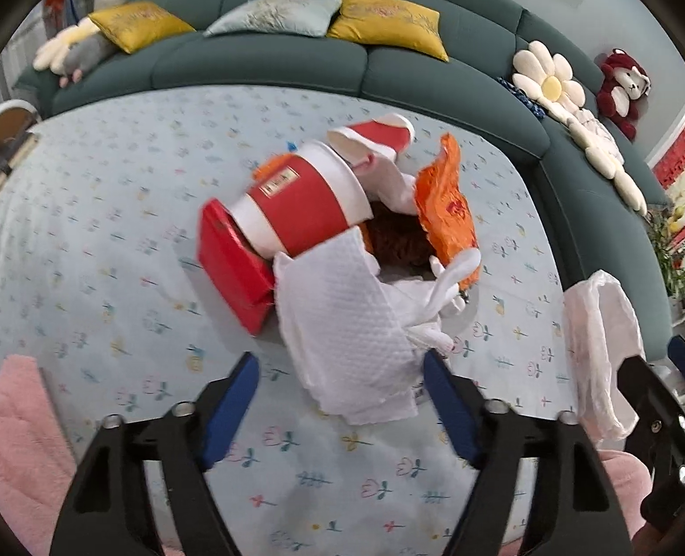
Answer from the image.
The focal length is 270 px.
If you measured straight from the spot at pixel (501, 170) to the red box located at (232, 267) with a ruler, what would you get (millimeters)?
Approximately 415 millimeters.

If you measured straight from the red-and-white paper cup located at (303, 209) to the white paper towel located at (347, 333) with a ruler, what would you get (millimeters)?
Approximately 98 millimeters.

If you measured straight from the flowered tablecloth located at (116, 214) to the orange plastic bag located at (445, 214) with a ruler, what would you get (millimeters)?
Approximately 316 millimeters.

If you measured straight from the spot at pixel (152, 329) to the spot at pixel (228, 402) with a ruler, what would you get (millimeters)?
Approximately 145 millimeters.

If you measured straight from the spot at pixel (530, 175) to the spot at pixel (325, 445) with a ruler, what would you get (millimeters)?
Approximately 1098 millimeters.

